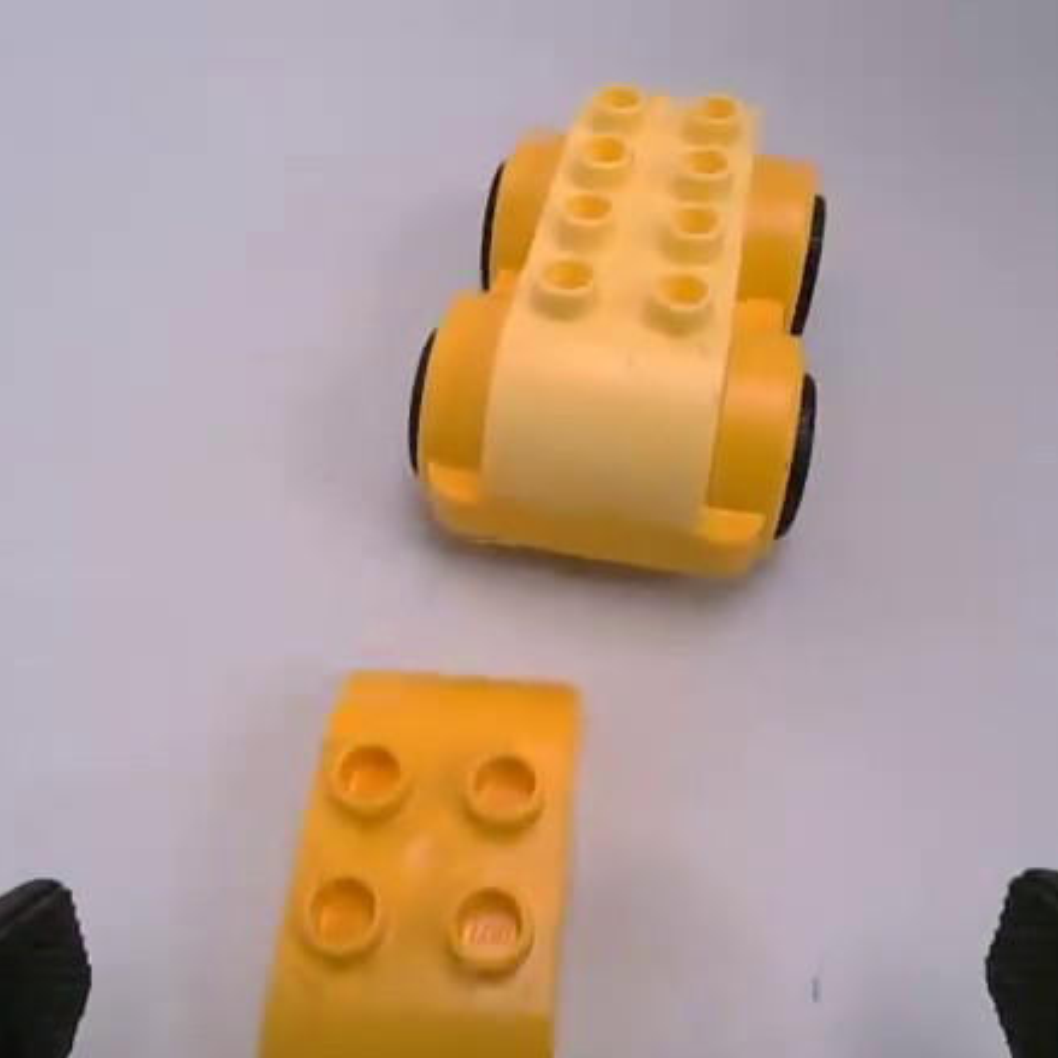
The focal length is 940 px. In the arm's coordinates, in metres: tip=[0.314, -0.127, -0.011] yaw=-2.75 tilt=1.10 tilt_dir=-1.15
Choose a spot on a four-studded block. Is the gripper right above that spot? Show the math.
Four-studded block: pixel (425, 926)
Spot straight below the gripper: (543, 946)
Gap right in the picture: about -0.012 m
Gap up in the picture: about 0.002 m
Picture right, in the arm's axes = (cos(yaw), sin(yaw)) = (cos(-2.75), sin(-2.75)) = (-0.924, -0.382)
Picture up, in the arm's axes = (-sin(yaw), cos(yaw)) = (0.382, -0.924)
Move = gap right * picture right + gap up * picture up = -0.012 * (-0.924, -0.382) + 0.002 * (0.382, -0.924) = (0.012, 0.003) m
New position = tip + move = (0.314, -0.127) + (0.012, 0.003) = (0.326, -0.124) m
Length of the move = sqrt(0.012^2 + 0.003^2) = 0.012 m
Lined up (within 0.02 m)? 0.012 < 0.02, so yes
